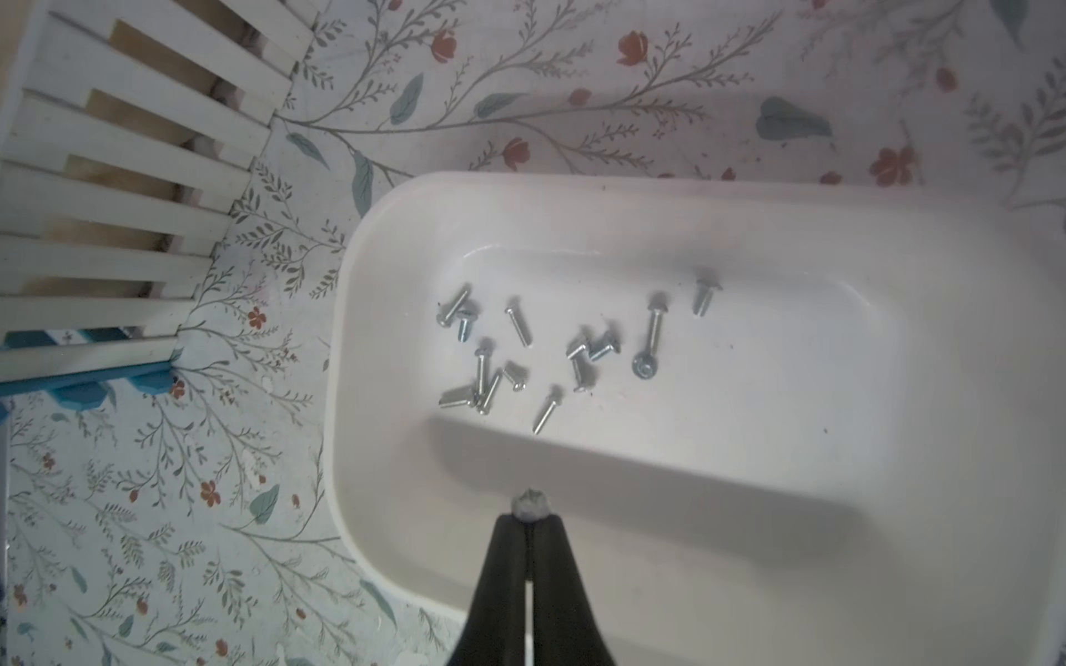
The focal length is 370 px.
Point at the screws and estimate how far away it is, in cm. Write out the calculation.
Location: (519, 328)
Opposite edges: (509, 305), (530, 345)
Span in the image = √((530 − 509)² + (345 − 305)²) = 45 px
True span ≈ 2.3 cm
Depth = focal length × true span / span in the image = 370 × 2.3 / 45 = 18.9 cm
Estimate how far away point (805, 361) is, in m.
0.17
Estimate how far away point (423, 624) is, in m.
0.23
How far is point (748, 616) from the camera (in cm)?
15.0
